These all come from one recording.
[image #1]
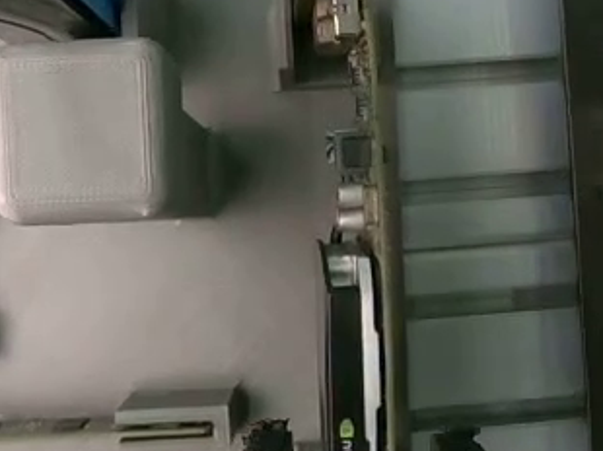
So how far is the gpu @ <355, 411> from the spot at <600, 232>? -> 11.4 centimetres
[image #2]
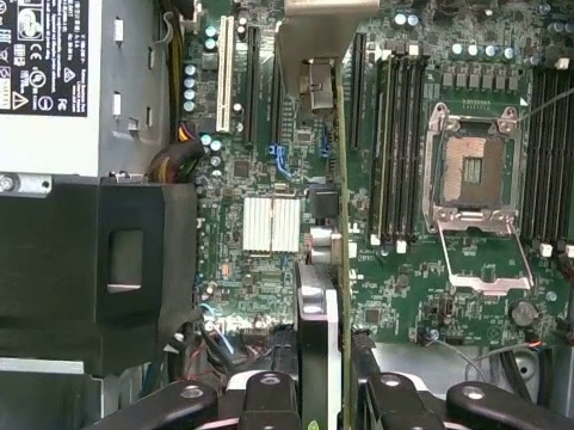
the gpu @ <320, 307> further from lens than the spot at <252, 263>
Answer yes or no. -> No
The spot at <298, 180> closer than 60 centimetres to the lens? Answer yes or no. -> Yes
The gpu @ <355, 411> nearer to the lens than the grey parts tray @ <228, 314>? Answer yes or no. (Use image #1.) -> Yes
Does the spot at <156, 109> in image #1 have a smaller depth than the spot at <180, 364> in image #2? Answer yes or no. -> Yes
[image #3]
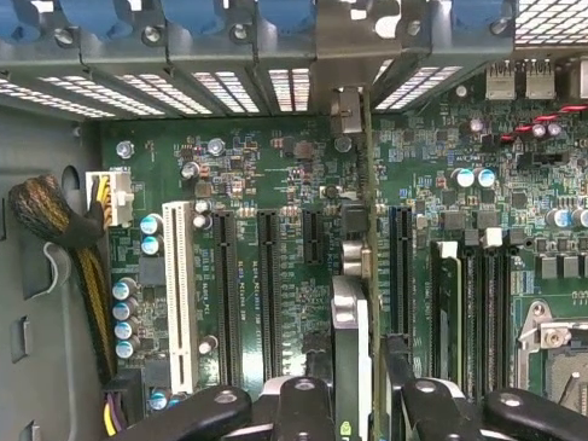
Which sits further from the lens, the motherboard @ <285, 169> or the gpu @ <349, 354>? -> The motherboard
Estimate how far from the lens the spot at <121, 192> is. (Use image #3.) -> 20.5 centimetres
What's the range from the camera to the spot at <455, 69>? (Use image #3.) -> 12.6 centimetres
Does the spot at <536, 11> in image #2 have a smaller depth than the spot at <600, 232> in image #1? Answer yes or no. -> No
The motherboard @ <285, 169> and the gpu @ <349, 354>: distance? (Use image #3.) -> 9.6 centimetres
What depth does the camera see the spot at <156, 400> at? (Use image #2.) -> 9.7 centimetres
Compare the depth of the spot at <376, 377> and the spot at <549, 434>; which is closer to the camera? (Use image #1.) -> The spot at <376, 377>
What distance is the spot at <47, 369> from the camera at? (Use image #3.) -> 18.7 centimetres
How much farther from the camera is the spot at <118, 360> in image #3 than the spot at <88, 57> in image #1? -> 10.8 centimetres
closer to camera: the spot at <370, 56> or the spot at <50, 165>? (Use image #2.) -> The spot at <50, 165>
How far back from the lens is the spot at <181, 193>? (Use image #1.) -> 14.1 centimetres
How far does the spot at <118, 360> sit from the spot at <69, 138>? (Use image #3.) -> 10.3 centimetres
